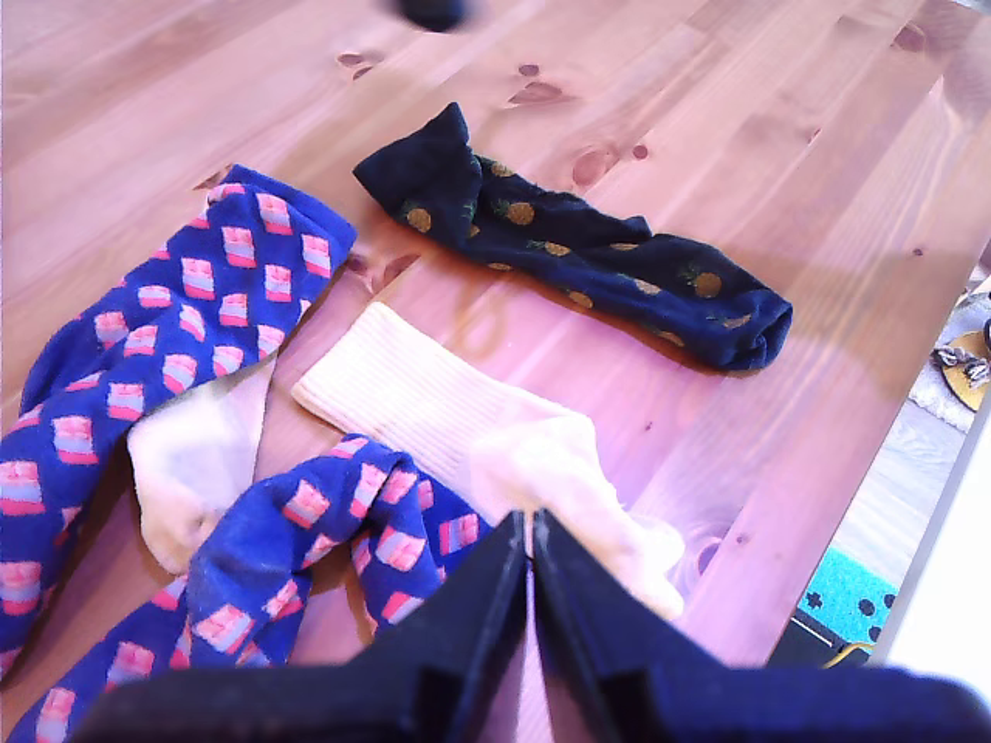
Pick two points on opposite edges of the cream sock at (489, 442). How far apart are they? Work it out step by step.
True size ≈ 20.7 cm
Opposite edges: (328, 353), (683, 550)
Size in the image = √((683 − 328)² + (550 − 353)²) = 406 px
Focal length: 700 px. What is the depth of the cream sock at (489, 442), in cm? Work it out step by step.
Depth = focal length × true size / size in the image = 700 × 20.7 / 406 = 35.7 cm
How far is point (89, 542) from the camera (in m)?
0.32
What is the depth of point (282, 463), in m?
0.35
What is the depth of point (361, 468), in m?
0.28
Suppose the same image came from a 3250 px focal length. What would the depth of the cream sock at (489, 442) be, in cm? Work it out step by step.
Depth = focal length × true size / size in the image = 3250 × 20.7 / 406 = 165.7 cm
